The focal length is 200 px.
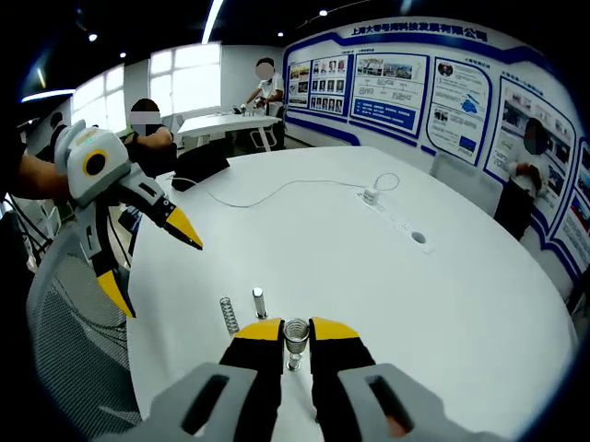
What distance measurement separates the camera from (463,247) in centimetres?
37.6

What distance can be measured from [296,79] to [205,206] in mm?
4251

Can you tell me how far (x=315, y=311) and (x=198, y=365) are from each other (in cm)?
17.6

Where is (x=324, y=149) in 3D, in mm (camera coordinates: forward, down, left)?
(919, -396, -134)

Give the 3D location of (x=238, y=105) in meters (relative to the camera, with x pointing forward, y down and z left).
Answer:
(3.714, -2.853, 1.398)

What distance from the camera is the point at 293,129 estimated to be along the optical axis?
4.107 meters

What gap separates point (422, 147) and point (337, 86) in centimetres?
172.1

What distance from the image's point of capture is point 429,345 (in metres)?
0.196

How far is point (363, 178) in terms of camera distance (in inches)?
25.48

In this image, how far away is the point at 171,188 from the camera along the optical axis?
1.743 feet

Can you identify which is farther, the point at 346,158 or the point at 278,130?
the point at 278,130

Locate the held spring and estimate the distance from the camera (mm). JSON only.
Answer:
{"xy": [295, 334], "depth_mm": 107}

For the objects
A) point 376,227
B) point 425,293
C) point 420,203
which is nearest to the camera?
point 425,293

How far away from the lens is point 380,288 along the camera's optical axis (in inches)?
11.22

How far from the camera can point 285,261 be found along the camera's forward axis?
326 millimetres

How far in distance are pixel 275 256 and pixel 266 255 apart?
0.015 meters

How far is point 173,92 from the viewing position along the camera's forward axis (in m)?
2.804

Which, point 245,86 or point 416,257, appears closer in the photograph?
point 416,257

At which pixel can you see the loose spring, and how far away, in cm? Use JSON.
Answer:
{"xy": [226, 315], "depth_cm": 23.0}
